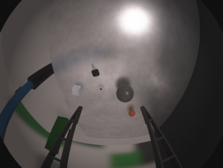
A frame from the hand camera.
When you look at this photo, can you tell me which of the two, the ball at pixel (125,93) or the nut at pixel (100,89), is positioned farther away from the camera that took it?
the nut
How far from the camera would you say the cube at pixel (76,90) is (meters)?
0.275m
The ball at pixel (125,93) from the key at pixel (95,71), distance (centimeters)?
12.8cm
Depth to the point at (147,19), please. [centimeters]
16.7cm
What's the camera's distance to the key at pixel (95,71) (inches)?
10.5in
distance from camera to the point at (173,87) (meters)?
0.307m
